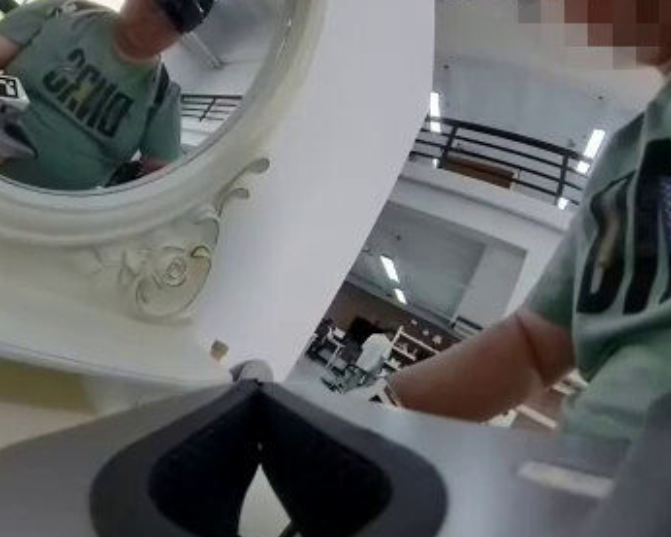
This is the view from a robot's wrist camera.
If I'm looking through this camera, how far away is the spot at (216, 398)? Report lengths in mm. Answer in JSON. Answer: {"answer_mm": 95}
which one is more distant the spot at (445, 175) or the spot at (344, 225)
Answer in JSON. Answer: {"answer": "spot at (445, 175)"}
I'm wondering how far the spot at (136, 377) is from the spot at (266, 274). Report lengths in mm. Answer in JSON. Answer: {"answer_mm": 396}
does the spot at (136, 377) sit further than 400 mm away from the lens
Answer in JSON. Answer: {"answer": false}
